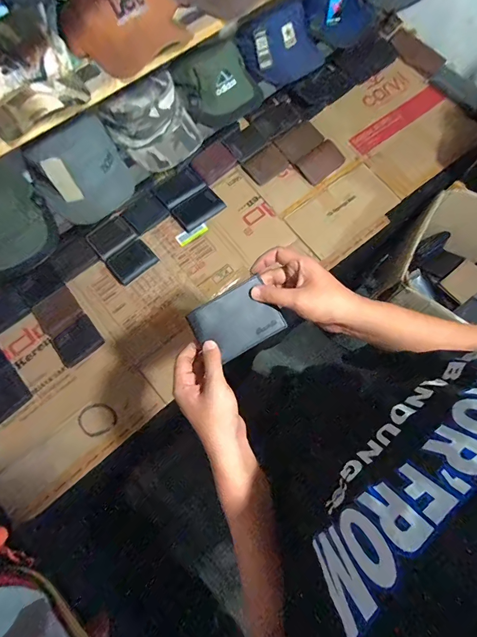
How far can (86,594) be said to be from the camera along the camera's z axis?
28.93 inches

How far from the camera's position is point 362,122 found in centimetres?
107.7

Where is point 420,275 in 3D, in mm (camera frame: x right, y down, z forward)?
(519, -122, 979)

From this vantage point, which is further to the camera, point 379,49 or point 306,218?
point 379,49

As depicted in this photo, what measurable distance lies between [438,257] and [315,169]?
44.1cm

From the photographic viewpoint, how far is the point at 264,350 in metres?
0.456

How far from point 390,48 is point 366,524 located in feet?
4.609

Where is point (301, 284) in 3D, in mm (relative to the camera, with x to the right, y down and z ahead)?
(81, -44, 438)

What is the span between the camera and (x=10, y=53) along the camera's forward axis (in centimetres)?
51.0

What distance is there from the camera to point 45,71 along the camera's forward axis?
53.8 centimetres

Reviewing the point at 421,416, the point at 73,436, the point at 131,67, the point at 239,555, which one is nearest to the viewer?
the point at 421,416

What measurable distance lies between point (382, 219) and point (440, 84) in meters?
0.608

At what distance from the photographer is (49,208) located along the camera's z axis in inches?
28.02

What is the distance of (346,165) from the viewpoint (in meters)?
1.015

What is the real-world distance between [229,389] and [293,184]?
0.776 metres

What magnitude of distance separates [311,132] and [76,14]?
0.687 m

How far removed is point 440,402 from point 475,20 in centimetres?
135.2

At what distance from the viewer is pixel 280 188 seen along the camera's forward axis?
3.274ft

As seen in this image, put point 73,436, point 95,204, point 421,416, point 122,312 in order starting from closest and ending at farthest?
point 421,416, point 95,204, point 73,436, point 122,312

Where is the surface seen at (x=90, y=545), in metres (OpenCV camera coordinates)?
(-0.333, 0.509, 0.770)

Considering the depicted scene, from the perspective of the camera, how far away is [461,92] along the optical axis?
3.745 ft

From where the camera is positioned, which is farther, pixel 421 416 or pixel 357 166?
pixel 357 166

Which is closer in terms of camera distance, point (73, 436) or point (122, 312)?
point (73, 436)
